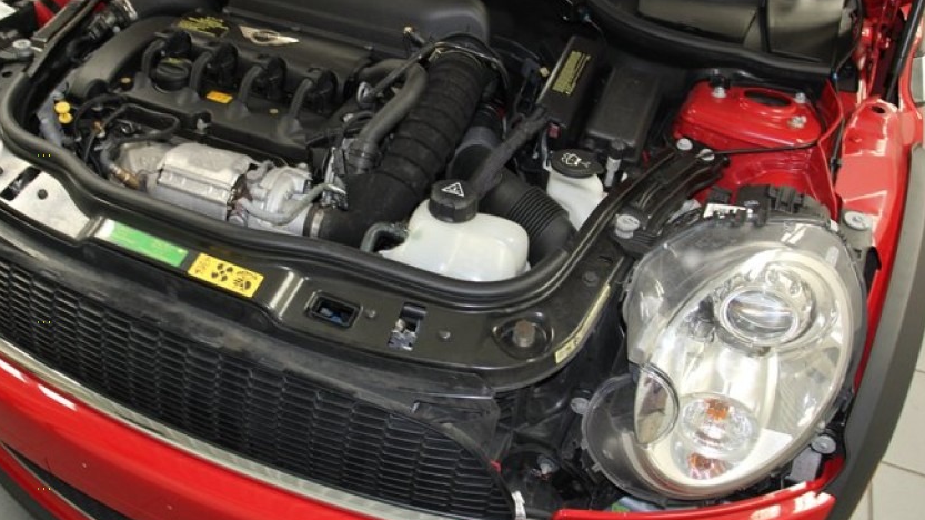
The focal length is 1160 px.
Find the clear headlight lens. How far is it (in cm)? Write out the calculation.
Location: (725, 356)
Edge pixels: (627, 490), (823, 227)
Apparent size = √((823 - 627)² + (490 - 227)²) = 328 px
Actual size ≈ 39.3 cm
Distance = focal length · actual size / apparent size = 1160 · 39.3 / 328 = 139.0 cm
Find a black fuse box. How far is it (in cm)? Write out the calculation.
Location: (570, 89)
Edge pixels: (554, 146), (584, 39)
Apparent size = √((584 - 554)² + (146 - 39)²) = 111 px
Actual size ≈ 17.5 cm
Distance = focal length · actual size / apparent size = 1160 · 17.5 / 111 = 182.9 cm
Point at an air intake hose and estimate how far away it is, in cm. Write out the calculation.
Location: (411, 152)
Edge pixels: (340, 241), (479, 61)
Apparent size = √((479 - 340)² + (241 - 61)²) = 227 px
Actual size ≈ 32.3 cm
Distance = focal length · actual size / apparent size = 1160 · 32.3 / 227 = 165.1 cm
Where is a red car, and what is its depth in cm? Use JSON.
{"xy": [435, 189], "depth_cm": 156.4}
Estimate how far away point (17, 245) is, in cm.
156.5
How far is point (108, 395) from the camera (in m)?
1.520
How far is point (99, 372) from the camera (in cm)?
151.8
